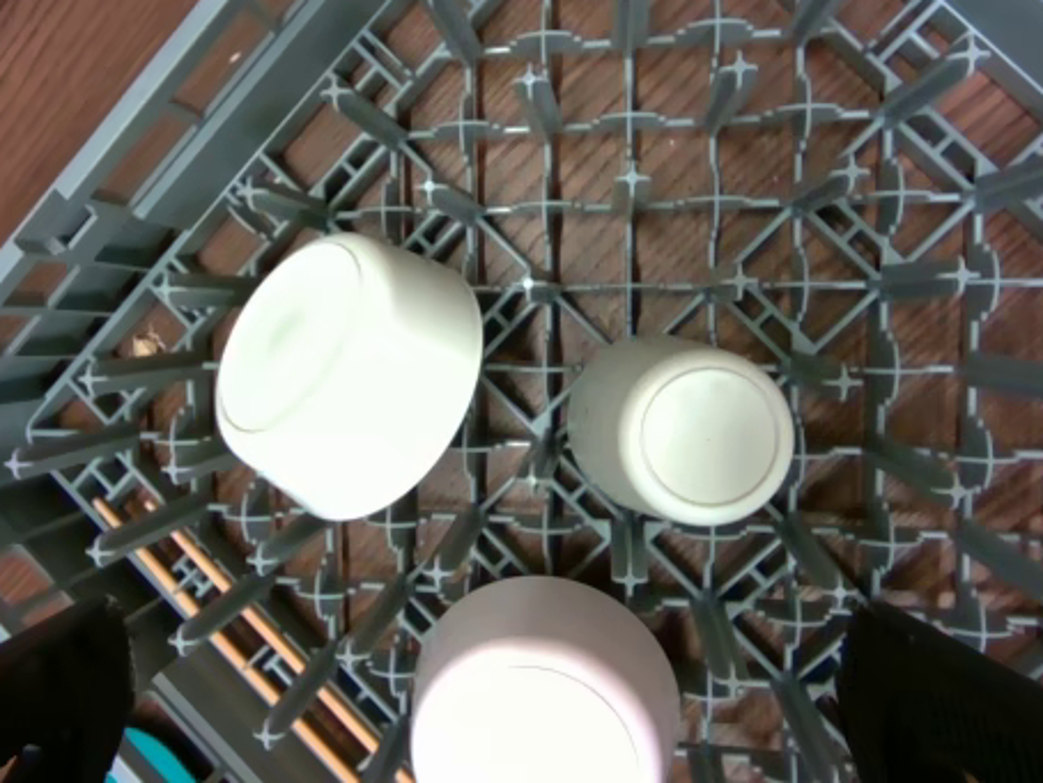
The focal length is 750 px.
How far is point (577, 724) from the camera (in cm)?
28.0
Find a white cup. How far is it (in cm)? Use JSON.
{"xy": [348, 368], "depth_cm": 26.2}
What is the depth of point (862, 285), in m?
0.34
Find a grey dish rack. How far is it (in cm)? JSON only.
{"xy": [58, 485], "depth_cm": 40.6}
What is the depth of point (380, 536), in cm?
38.5
